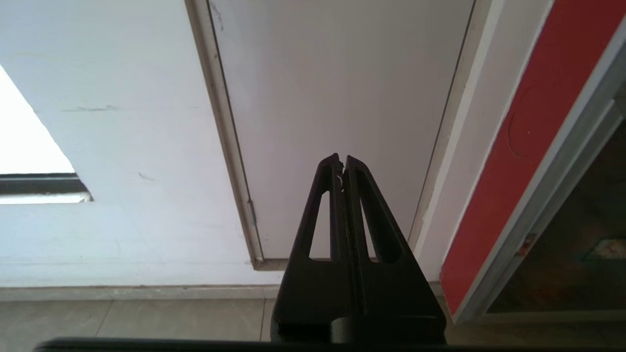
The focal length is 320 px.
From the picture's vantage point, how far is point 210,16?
0.614 meters

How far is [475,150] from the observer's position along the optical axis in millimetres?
779

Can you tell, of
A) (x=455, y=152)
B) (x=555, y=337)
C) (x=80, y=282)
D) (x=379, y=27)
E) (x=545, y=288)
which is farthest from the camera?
(x=80, y=282)

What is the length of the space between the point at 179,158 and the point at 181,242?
0.355 meters

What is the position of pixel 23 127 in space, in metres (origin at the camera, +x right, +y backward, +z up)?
(-0.773, -0.834, 0.134)

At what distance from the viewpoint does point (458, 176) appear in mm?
834

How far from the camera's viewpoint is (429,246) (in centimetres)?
103.4

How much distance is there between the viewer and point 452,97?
0.727 meters

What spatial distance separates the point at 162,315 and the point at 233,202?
2.070 ft

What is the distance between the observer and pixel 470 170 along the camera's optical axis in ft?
2.688

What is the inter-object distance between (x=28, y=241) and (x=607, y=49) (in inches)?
60.87

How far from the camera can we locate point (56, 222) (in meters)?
0.972

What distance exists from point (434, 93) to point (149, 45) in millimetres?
613

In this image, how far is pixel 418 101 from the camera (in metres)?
0.737

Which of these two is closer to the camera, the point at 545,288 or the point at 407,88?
the point at 407,88

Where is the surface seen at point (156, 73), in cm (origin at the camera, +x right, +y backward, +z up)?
(-33.0, -66.0, 22.0)

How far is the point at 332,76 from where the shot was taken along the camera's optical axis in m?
0.695

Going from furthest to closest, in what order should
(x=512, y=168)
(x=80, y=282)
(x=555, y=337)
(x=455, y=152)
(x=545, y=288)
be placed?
1. (x=80, y=282)
2. (x=555, y=337)
3. (x=545, y=288)
4. (x=455, y=152)
5. (x=512, y=168)

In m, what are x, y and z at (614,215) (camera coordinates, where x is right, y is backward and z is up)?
(0.637, -0.664, -0.082)

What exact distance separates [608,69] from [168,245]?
1144mm

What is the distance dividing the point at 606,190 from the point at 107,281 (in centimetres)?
151.9

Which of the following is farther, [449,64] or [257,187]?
[257,187]

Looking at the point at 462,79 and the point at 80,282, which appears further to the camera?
the point at 80,282
